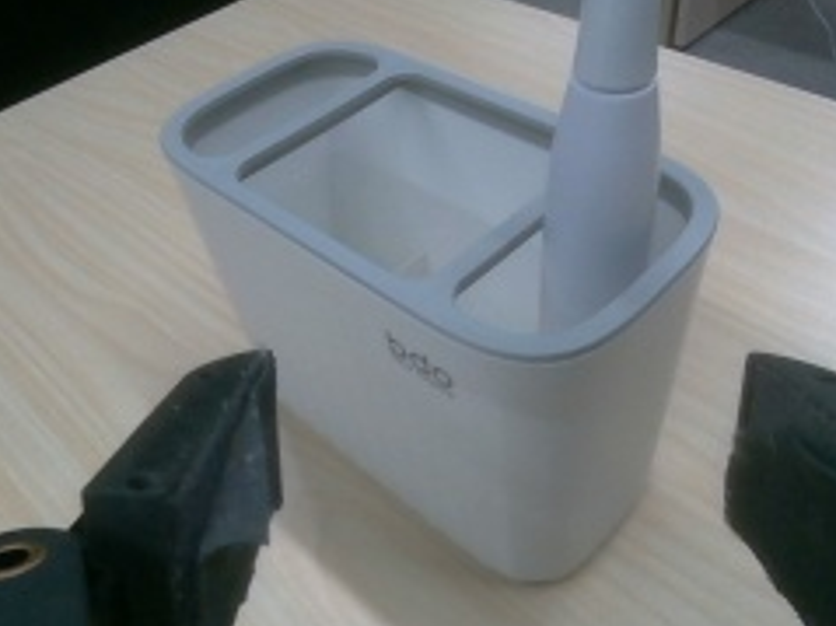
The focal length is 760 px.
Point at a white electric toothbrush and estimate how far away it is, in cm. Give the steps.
Location: (603, 148)
Edge pixels: (558, 126), (660, 133)
Size in the image = √((660 - 558)² + (133 - 126)²) = 102 px
True size ≈ 1.9 cm
Distance = focal length · true size / size in the image = 760 · 1.9 / 102 = 14.2 cm
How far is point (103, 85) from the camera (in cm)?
46.6
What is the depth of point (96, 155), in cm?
41.5
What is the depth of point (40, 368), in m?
0.312
